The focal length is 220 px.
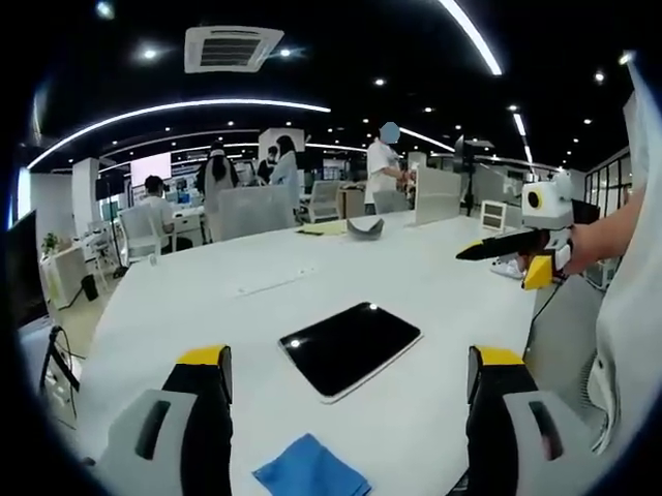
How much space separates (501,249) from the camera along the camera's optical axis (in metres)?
0.262

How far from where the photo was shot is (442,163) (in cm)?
540.5

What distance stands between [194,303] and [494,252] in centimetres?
65.0

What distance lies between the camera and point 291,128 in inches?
213.27

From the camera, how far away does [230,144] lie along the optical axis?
5.239 metres

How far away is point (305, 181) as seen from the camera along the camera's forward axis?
13.706 feet

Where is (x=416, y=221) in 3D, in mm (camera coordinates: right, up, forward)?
(440, 191, 1270)

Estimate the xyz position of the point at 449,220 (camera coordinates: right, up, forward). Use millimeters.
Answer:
(792, 244, 1496)

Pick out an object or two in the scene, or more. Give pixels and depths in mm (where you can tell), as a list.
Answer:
- white table (311, 279): 612 mm
- small blue cleaning cloth (311, 469)
- dark rectangular mirror (350, 347)

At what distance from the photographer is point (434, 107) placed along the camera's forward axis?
12.439ft

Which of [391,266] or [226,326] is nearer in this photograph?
[226,326]

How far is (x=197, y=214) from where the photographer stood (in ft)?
7.225

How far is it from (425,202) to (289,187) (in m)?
0.863

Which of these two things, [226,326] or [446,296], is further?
[446,296]

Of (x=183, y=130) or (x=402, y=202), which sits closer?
(x=402, y=202)

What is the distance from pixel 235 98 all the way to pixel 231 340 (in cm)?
392.3

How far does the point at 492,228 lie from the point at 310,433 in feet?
5.072

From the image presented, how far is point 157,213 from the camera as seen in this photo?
143.4 cm
